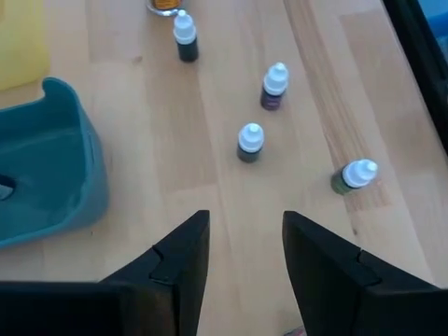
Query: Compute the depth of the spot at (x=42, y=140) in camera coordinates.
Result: 0.247 m
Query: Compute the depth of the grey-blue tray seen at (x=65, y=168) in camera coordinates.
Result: 0.242 m
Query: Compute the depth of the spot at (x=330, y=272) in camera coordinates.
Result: 0.070 m
